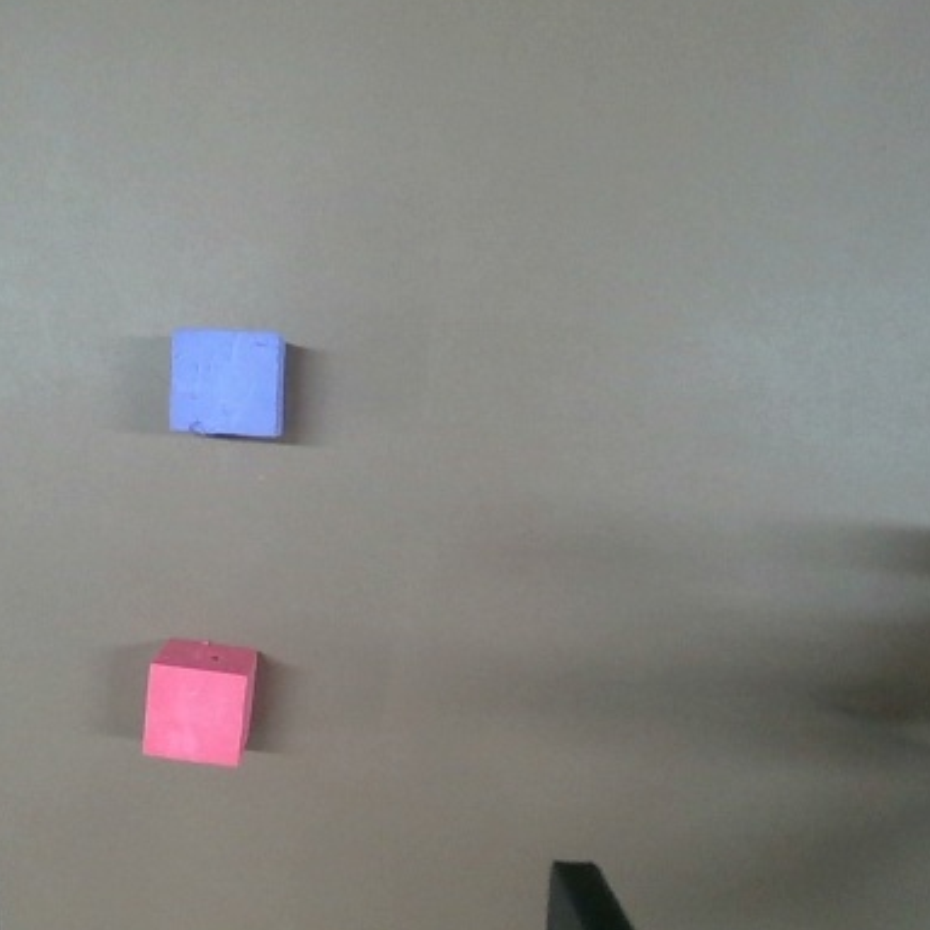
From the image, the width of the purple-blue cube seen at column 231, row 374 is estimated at 6 cm.
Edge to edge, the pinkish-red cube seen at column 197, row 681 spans 6 cm.
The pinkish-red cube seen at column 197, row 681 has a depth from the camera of 57 cm.
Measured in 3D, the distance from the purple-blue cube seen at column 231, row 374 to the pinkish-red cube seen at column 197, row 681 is 18 cm.
